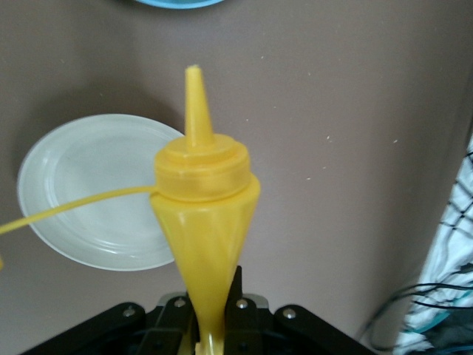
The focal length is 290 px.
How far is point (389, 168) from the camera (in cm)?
38.8
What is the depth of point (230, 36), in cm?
27.4
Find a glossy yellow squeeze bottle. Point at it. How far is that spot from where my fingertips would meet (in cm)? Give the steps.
Where the fingertips would meet: pixel (219, 282), depth ~ 16.4 cm
Glossy yellow squeeze bottle: pixel (204, 199), depth ~ 10.7 cm
Ahead = object depth - fingertip depth = 10.7 - 16.4 = -5.7 cm
Right of the fingertips ~ -0.2 cm
Down from the fingertips ~ -5.2 cm
Straight-line distance = sqrt(ahead**2 + right**2 + down**2) = sqrt((-5.7)**2 + (-0.2)**2 + (-5.2)**2) = 7.7 cm
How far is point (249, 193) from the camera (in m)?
0.11
